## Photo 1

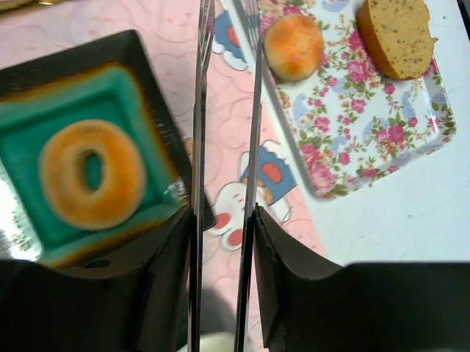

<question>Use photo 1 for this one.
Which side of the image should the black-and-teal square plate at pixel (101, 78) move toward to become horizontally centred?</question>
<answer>right</answer>
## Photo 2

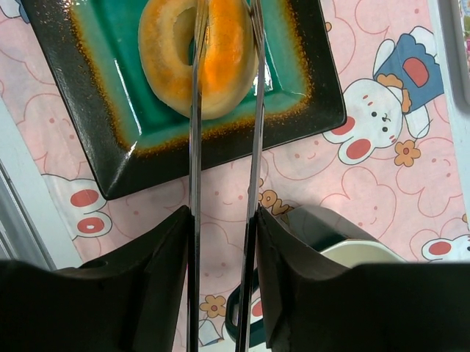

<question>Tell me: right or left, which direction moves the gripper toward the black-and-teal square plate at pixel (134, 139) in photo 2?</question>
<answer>left</answer>
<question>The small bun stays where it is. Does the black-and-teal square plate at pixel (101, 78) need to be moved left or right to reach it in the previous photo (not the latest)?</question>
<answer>right</answer>
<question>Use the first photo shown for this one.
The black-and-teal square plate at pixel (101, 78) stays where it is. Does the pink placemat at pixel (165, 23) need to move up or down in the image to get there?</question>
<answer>down</answer>
